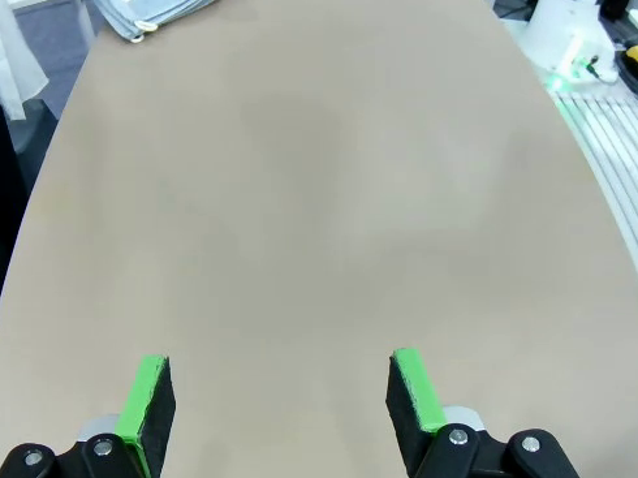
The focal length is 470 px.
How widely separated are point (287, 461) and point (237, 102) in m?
0.369

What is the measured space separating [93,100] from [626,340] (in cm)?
61.8

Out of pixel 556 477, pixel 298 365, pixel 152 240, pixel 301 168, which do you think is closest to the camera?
pixel 556 477

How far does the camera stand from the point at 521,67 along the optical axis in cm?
56.6

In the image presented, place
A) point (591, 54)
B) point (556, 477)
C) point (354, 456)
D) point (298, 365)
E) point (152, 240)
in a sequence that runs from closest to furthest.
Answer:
1. point (556, 477)
2. point (354, 456)
3. point (298, 365)
4. point (152, 240)
5. point (591, 54)

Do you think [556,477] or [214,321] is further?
[214,321]

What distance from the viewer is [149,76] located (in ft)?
1.727

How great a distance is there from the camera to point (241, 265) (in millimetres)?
382

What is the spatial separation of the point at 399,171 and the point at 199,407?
27.8 centimetres

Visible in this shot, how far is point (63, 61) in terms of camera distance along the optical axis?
2047 mm

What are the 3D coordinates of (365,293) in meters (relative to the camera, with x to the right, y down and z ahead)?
(0.037, 0.043, 0.372)

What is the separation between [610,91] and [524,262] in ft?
2.052

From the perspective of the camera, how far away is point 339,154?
45.6cm

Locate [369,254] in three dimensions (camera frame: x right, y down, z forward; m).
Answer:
(0.042, 0.013, 0.392)

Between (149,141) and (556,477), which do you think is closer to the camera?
(556,477)

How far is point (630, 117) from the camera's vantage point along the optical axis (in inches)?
29.37

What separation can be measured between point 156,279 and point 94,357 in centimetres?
8.3

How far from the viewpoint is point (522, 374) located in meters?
0.335

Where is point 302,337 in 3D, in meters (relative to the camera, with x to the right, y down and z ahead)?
(-0.012, 0.074, 0.348)

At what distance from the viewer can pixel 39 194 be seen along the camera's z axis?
42.1 centimetres

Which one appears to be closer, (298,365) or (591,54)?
(298,365)

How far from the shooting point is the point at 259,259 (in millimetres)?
386

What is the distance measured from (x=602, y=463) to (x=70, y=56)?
8.459 feet
